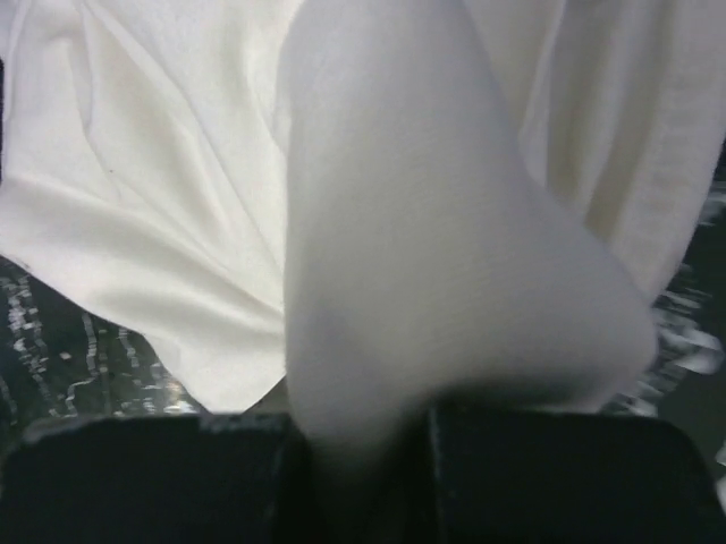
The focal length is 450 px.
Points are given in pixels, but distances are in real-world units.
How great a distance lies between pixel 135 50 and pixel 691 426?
25.8cm

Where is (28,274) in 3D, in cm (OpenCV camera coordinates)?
(-18.8, -0.1, 24.4)

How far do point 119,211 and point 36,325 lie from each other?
0.415ft

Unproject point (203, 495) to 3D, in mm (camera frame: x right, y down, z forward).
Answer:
(-11, 15, 31)

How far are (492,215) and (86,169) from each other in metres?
0.18

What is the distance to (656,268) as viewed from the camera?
14.8 cm

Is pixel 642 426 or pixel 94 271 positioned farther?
pixel 94 271

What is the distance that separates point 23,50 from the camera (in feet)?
0.61

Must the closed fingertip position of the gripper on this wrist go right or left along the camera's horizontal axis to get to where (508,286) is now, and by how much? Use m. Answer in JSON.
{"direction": "right", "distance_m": 0.029}

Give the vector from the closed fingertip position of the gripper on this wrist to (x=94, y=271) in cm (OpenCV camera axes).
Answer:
(-12.2, -2.2, 5.0)

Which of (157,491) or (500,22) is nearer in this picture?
(157,491)

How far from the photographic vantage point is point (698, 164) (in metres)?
0.14

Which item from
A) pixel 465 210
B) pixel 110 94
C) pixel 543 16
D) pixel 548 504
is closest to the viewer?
pixel 548 504

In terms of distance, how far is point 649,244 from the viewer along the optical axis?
0.489 feet

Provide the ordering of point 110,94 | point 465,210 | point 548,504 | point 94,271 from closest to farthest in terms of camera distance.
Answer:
1. point 548,504
2. point 465,210
3. point 110,94
4. point 94,271

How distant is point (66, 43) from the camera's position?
0.18 m

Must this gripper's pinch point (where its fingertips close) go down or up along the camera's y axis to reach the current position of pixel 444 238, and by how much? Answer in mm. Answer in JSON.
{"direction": "up", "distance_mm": 27}

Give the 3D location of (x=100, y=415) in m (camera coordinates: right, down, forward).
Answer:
(-0.171, 0.089, 0.282)

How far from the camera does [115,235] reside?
19.5 centimetres

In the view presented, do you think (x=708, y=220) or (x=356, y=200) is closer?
(x=356, y=200)

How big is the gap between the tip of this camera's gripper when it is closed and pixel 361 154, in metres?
0.07

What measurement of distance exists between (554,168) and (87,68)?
0.19 meters

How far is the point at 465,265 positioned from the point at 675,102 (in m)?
0.10

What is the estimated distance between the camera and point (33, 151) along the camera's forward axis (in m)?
0.20

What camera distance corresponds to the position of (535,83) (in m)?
0.14

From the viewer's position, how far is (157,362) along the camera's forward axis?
0.798ft

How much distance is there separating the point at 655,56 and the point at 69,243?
9.39 inches
